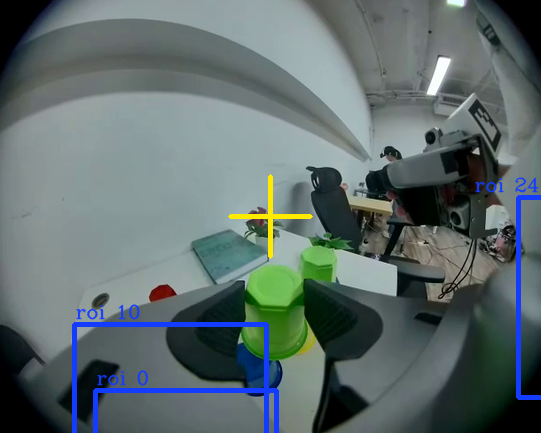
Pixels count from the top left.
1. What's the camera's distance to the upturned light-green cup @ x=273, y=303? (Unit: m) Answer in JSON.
{"estimate_m": 0.082}
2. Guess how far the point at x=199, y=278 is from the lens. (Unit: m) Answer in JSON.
{"estimate_m": 0.328}
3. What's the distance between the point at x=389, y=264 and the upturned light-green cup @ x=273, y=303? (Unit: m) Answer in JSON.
{"estimate_m": 0.447}
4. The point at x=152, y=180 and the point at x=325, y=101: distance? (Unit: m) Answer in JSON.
{"estimate_m": 1.013}
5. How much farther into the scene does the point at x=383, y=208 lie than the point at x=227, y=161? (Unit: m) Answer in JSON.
{"estimate_m": 0.537}
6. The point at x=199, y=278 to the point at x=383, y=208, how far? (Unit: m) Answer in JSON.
{"estimate_m": 1.476}
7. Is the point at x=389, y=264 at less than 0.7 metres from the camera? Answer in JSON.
{"estimate": true}
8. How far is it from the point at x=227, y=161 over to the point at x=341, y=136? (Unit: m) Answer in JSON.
{"estimate_m": 1.526}
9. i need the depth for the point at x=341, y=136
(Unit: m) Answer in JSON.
{"estimate_m": 1.358}
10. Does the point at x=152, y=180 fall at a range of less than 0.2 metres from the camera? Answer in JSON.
{"estimate": false}
